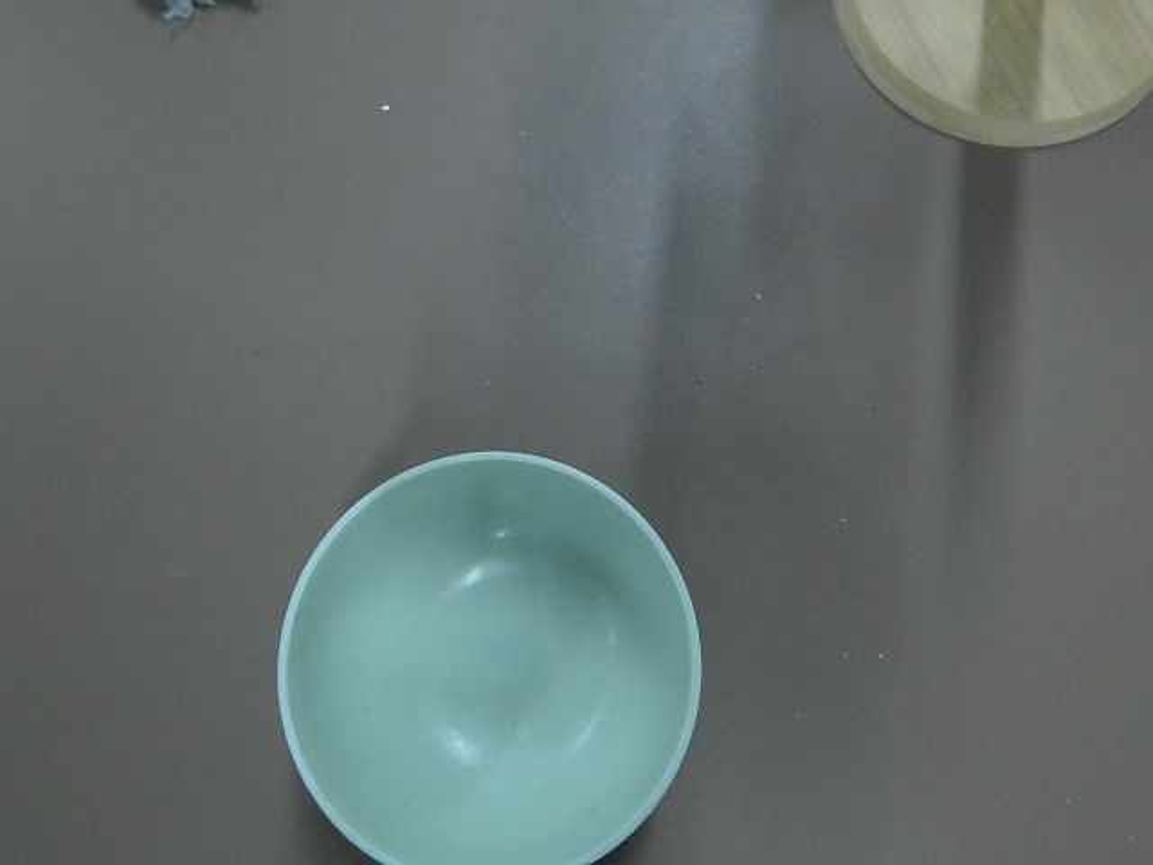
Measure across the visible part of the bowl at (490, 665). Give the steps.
True span ~ 13.4 cm
Edge pixels: (280, 658), (699, 658)
Apparent span = 699 - 280 = 419 px
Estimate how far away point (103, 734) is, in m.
0.318
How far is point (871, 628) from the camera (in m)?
0.318
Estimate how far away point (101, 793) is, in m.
0.314
